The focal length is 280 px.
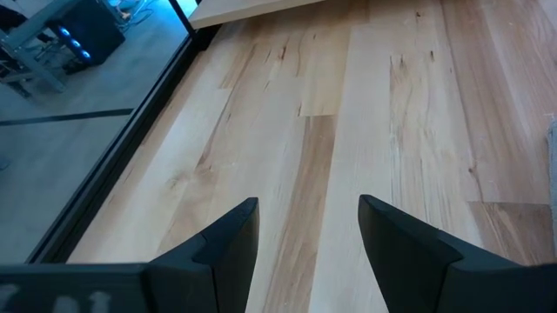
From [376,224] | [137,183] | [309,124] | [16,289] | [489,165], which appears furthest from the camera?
[137,183]

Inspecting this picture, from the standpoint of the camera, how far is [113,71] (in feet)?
8.389

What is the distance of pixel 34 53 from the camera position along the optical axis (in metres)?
2.777

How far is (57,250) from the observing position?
0.249 meters

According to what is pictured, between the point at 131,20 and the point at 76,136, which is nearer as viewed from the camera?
the point at 76,136

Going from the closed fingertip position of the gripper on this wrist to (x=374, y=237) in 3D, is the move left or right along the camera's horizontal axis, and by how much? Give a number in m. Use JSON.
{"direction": "right", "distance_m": 0.020}

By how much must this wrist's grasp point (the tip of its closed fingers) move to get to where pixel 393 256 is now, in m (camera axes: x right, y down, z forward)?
(0.021, 0.008, -0.031)

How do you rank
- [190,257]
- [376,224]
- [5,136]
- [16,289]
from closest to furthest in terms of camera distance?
[16,289] < [190,257] < [376,224] < [5,136]

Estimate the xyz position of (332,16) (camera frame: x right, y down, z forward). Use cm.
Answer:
(6.6, -18.7, 36.6)

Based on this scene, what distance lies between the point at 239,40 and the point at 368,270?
1.161 ft

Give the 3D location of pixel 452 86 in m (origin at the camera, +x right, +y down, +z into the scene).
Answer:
(0.144, -0.062, 0.237)

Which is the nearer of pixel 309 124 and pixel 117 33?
pixel 309 124

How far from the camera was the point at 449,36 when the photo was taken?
0.898 ft

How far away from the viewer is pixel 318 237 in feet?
0.633

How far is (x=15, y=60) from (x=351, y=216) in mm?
3648

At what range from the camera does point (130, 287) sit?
0.117 feet

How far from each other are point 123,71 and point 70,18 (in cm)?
71.4

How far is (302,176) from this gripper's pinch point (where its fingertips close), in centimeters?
11.9

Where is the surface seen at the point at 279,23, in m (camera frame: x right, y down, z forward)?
(-0.003, -0.194, 0.399)

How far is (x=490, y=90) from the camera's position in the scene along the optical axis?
0.726 ft

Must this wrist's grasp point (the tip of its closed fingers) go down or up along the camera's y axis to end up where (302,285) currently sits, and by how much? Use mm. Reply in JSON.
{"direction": "down", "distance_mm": 61}

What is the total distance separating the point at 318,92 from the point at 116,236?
0.233 meters

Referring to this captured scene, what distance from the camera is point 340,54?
31.1 centimetres

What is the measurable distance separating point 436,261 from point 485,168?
0.163 metres

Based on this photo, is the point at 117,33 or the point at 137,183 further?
the point at 117,33

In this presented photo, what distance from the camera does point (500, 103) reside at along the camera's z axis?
0.211 meters
